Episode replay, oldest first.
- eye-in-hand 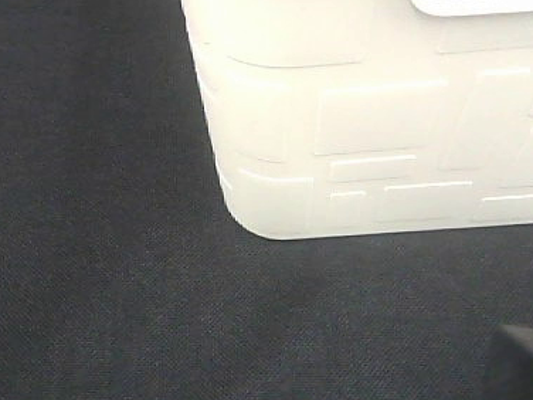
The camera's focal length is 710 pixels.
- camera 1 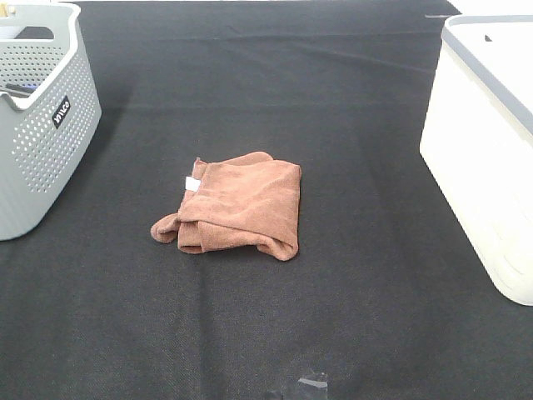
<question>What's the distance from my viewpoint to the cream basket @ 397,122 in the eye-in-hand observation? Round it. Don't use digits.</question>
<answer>twenty-eight centimetres</answer>
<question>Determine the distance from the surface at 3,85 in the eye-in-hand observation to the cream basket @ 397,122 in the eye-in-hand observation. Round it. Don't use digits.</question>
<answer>twenty-six centimetres</answer>
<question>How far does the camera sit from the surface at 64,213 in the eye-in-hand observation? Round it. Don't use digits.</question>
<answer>thirty-seven centimetres</answer>
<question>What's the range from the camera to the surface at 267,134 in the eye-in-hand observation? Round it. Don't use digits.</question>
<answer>twenty-eight centimetres</answer>
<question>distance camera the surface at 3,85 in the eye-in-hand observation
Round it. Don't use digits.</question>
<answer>forty-two centimetres</answer>
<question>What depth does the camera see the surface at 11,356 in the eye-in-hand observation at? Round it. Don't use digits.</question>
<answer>thirty-three centimetres</answer>
